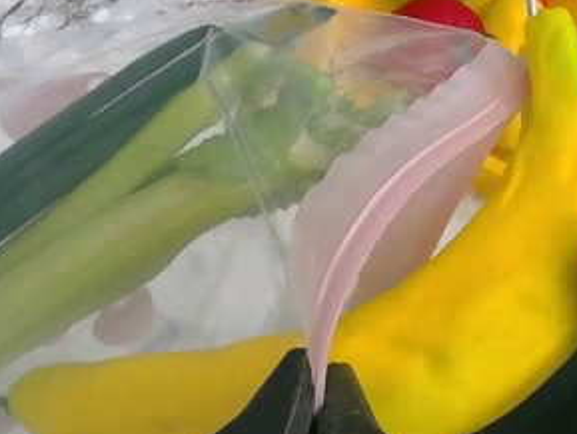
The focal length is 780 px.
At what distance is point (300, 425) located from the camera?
0.342ft

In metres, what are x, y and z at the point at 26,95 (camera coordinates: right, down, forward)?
(-0.128, -0.059, 0.403)

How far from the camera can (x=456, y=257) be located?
15.9cm

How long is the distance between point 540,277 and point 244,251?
1.122 feet

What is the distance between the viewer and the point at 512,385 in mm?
150

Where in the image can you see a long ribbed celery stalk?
[84, 243]

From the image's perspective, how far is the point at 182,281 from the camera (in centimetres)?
46.3

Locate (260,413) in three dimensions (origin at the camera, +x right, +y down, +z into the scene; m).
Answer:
(-0.004, 0.027, 0.108)

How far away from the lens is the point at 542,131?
0.521 ft

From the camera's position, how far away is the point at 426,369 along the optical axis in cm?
15.0

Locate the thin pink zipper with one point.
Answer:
(394, 193)

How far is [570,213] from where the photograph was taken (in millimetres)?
149

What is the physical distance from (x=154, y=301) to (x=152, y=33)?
0.494 feet

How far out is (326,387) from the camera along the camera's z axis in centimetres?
12.2
